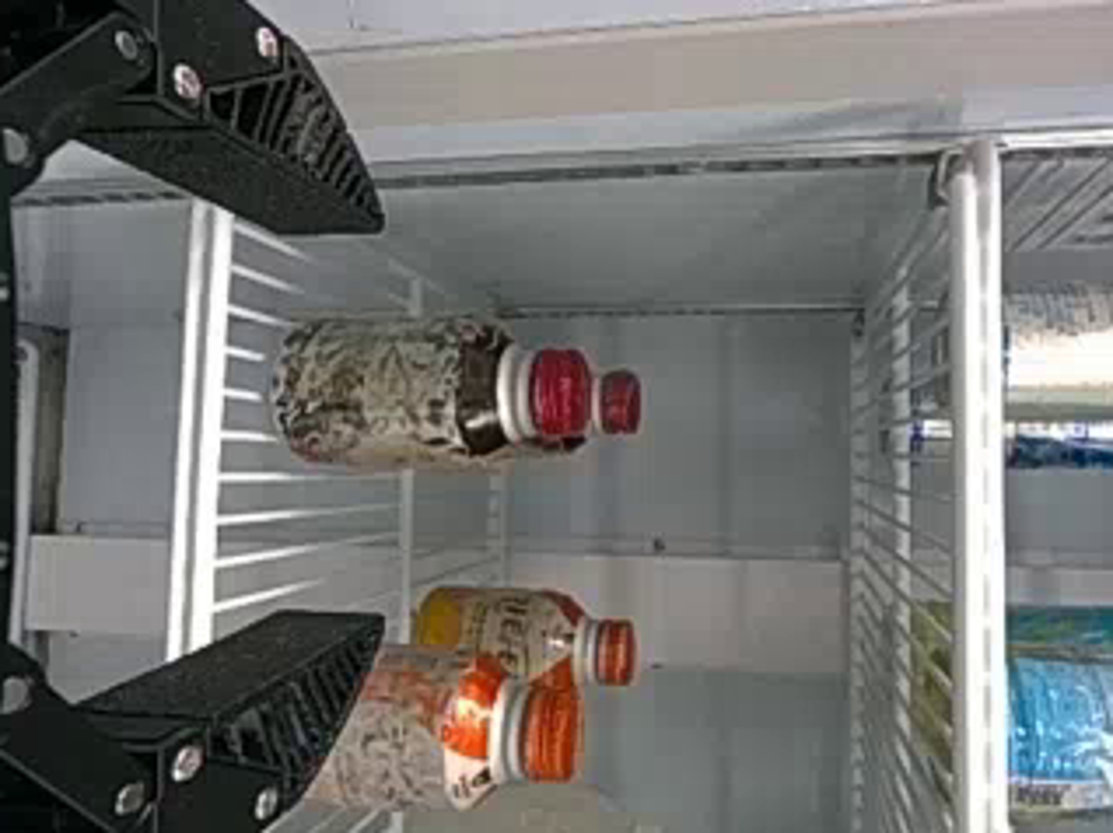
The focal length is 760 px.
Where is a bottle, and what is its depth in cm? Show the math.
Pixel: (561, 649)
Edge pixels: (423, 601), (635, 662)
Apparent size = √((635 − 423)² + (662 − 601)²) = 221 px
Physical size ≈ 13.2 cm
Distance = focal length × physical size ÷ apparent size = 760 × 13.2 ÷ 221 = 45.4 cm
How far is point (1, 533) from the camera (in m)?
0.082
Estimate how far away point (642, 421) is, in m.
0.613
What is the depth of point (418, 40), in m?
0.231
